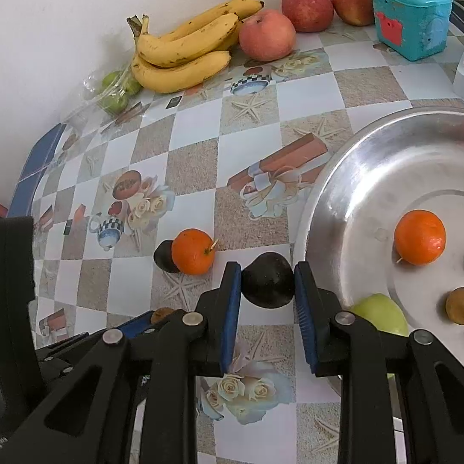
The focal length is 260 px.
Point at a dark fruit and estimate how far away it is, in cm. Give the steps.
Location: (266, 277)
Edge pixels: (268, 252), (268, 308)
Size in pixels = 308 - 252 = 56 px
Actual size ≈ 2.8 cm
Depth = focal length × actual size / size in pixels = 260 × 2.8 / 56 = 13.0 cm
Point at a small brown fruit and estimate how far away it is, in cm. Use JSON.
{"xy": [463, 306], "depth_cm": 11.7}
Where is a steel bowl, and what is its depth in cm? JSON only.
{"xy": [454, 164], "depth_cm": 17.3}
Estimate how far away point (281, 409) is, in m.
0.143
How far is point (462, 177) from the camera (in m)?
0.168
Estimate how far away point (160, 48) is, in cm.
29.5
